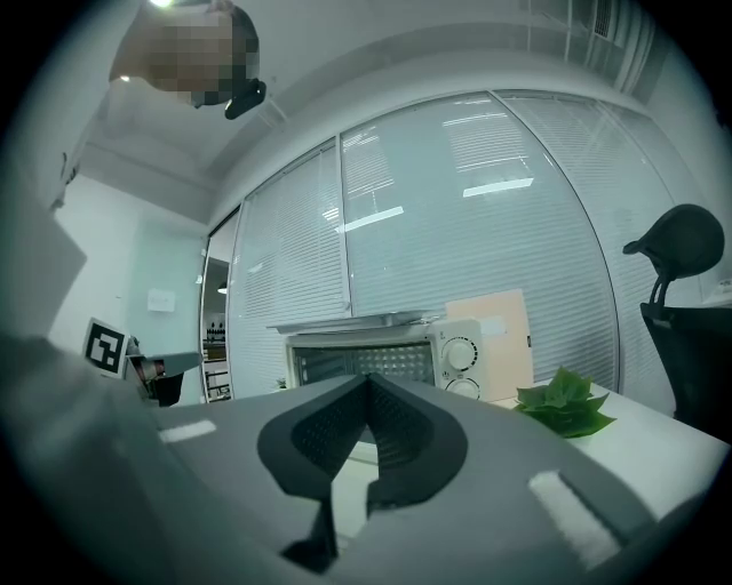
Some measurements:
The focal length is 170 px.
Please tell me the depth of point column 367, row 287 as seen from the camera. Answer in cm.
I'd say 68.6 cm.
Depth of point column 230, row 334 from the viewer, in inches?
41.0 in from the camera.
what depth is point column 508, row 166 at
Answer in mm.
Around 514 mm.
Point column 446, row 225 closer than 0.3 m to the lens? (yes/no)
no
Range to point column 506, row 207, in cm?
The depth is 51.1 cm.
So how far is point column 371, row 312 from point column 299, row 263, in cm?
It's about 48.2 cm.
